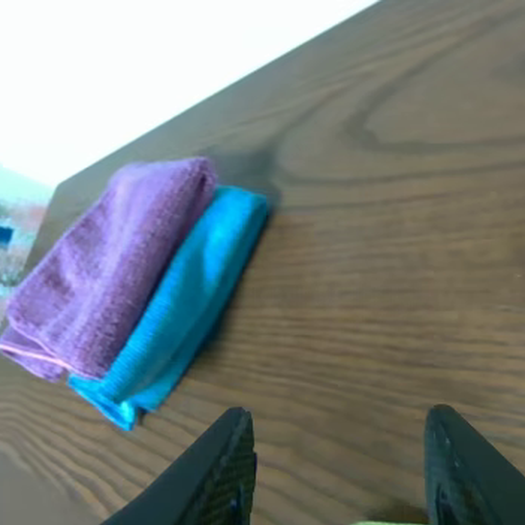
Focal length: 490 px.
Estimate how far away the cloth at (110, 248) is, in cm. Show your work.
Real size ~ 15.1 cm
Endpoints: (35, 374), (163, 161)
Size in the image = sqrt((163 - 35)**2 + (374 - 161)**2) = 249 px
Depth = focal length * real size / size in the image = 490 * 15.1 / 249 = 29.7 cm
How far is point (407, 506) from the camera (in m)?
0.181
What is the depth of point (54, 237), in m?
0.642
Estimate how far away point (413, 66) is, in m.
0.268
